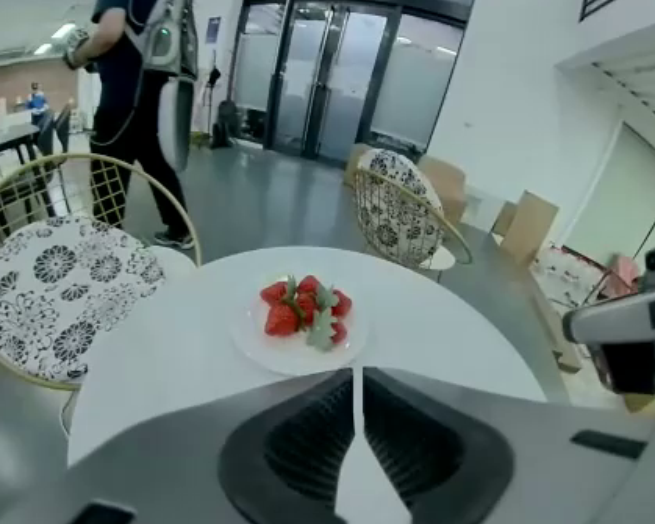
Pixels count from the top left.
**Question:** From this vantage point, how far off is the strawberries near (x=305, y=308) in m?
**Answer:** 0.25

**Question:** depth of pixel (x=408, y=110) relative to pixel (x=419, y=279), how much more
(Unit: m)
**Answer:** 2.44

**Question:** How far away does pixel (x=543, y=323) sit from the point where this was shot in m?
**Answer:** 1.57

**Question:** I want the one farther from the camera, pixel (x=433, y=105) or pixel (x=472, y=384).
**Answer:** pixel (x=433, y=105)

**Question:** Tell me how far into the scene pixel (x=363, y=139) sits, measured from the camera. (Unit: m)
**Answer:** 3.26

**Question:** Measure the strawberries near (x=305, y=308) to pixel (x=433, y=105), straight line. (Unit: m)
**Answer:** 3.56

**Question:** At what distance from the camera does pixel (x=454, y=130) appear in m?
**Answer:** 2.54

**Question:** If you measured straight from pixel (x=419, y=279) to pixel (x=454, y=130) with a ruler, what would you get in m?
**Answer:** 3.13

